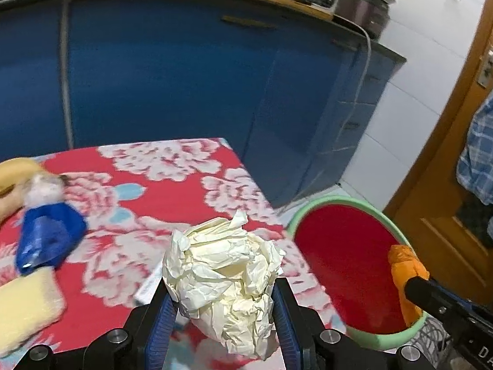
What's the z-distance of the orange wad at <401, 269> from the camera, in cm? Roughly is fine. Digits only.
17

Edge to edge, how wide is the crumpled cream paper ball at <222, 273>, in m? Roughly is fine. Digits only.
0.05

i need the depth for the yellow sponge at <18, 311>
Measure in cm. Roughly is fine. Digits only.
17

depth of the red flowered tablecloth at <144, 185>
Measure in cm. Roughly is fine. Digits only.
34

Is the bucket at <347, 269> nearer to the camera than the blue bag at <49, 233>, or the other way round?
blue bag

